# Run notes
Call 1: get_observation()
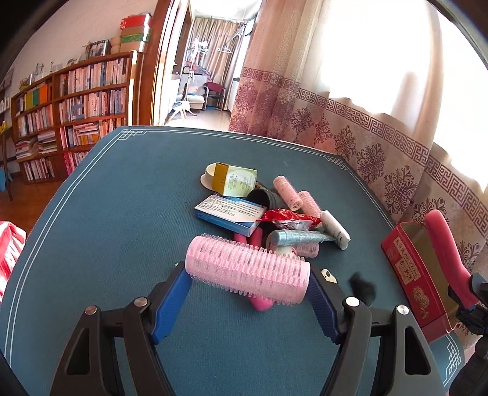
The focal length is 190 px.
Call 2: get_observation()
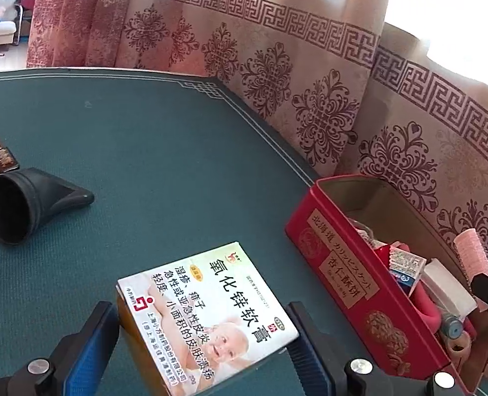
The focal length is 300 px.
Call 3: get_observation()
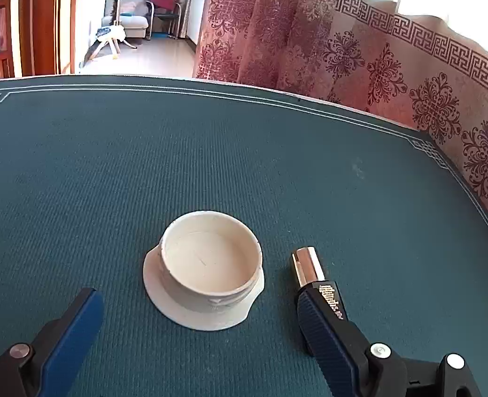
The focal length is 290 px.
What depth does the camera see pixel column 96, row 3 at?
approx. 259.8 cm
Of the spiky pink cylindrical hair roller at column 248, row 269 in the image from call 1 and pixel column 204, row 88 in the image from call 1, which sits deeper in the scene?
pixel column 204, row 88 in the image from call 1
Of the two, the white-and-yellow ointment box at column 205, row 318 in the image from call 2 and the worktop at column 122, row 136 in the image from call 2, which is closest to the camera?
the white-and-yellow ointment box
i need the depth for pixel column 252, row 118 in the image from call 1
approx. 72.7 cm
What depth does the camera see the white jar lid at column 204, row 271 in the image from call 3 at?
approx. 12.9 cm
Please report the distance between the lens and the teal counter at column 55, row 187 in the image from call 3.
approx. 16.2 cm
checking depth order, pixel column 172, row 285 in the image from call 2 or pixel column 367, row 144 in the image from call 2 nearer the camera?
pixel column 172, row 285 in the image from call 2
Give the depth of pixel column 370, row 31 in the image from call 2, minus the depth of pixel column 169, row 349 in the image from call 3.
20.2 cm
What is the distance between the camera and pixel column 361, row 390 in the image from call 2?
approx. 6.4 cm
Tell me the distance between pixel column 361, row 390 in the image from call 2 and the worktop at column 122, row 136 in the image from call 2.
approx. 33.3 cm
